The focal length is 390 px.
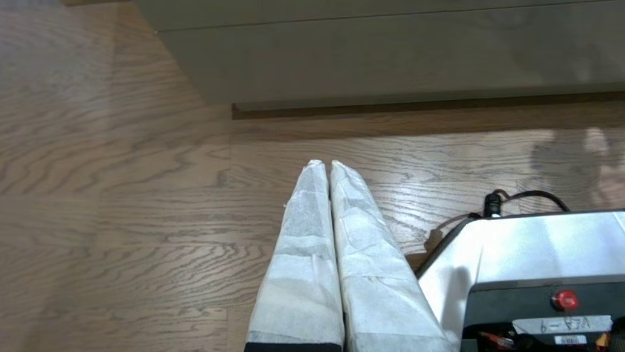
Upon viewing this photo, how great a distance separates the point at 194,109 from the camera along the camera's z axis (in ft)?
3.126

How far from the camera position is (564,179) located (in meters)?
0.875

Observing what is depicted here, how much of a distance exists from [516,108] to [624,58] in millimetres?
210

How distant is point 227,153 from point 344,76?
0.329 metres

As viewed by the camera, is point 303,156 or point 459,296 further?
point 303,156

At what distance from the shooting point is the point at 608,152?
88.9 cm

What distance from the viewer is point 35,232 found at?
880 mm

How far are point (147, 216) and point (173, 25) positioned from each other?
0.464 metres

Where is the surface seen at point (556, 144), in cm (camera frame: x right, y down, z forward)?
(53.4, -6.7, 89.7)

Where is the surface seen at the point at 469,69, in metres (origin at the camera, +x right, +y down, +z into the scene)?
(0.287, -0.195, 0.754)

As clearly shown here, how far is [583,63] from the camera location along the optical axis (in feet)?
2.477

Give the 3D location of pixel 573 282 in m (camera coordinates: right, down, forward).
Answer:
(0.372, 0.153, 0.576)

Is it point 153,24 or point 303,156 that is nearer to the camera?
point 153,24

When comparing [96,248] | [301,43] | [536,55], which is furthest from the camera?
[96,248]

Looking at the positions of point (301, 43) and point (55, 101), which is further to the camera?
point (55, 101)

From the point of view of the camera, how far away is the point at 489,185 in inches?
34.52

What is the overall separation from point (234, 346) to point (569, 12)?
0.819 metres

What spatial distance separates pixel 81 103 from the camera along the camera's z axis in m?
0.969

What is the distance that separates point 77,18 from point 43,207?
0.511 meters

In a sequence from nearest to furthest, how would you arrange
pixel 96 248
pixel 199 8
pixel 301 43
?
1. pixel 199 8
2. pixel 301 43
3. pixel 96 248

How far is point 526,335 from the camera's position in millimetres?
571

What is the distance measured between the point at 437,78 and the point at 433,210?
0.275m

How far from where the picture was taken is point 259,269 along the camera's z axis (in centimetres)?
83.8
